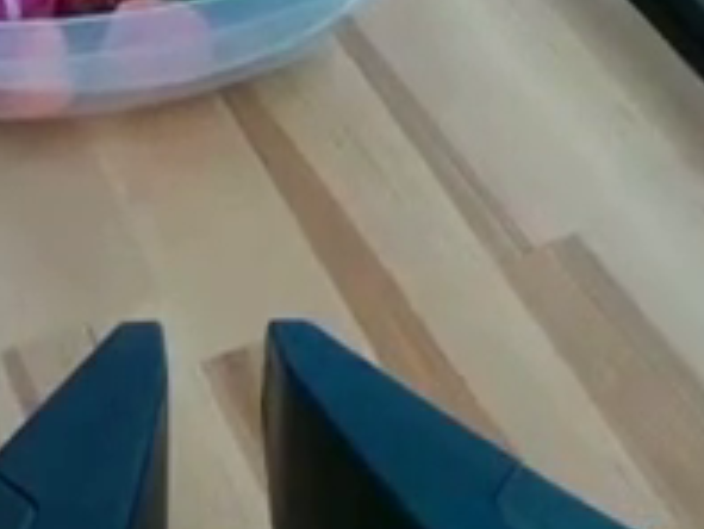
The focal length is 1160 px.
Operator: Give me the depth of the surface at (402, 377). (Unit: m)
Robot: About 0.310 m
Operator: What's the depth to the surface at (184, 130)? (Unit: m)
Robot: About 0.340 m
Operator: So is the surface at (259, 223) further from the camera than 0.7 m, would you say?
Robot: No
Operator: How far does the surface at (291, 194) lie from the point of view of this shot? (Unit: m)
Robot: About 0.334 m
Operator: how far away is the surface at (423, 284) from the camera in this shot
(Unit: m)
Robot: About 0.325 m
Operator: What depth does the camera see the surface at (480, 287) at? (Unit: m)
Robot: About 0.327 m
